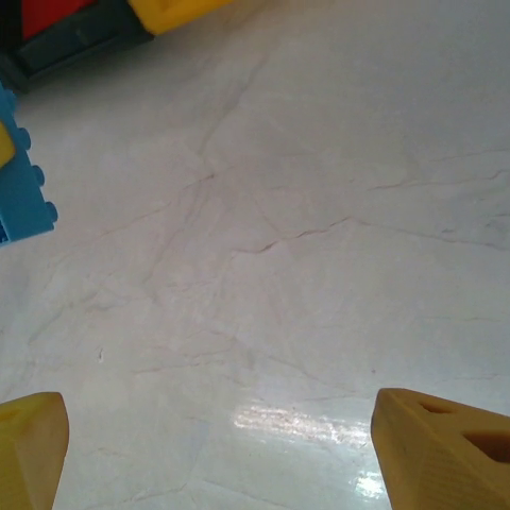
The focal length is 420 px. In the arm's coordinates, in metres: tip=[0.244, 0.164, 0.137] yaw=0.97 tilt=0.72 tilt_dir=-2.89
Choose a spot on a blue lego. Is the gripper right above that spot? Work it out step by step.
Blue lego: at (10, 211)
Where the gripper would land: (365, 326)
Error right in the image ~ -0.106 m
Error up in the image ~ 0.054 m
Image right, in the arm's axes = (cos(yaw), sin(yaw)) = (cos(0.97), sin(0.97)) = (0.565, 0.825)
Image up, in the arm's axes = (-sin(yaw), cos(yaw)) = (-0.825, 0.565)
Move = error right * image right + error up * image up = -0.106 * (0.565, 0.825) + 0.054 * (-0.825, 0.565) = (-0.104, -0.057) m
Goal = tip + move = (0.244, 0.164) + (-0.104, -0.057) = (0.140, 0.107) m
Length of the move = sqrt((-0.104)**2 + (-0.057)**2) = 0.119 m
Lined up (within 0.02 m)? 0.119 >= 0.02, so no
